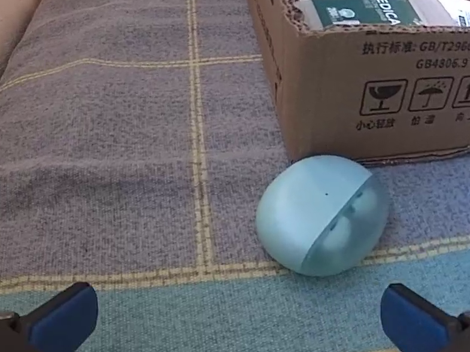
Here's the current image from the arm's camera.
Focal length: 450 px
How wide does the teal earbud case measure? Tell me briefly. Side to side, the width of the teal earbud case is about 2.0 in.
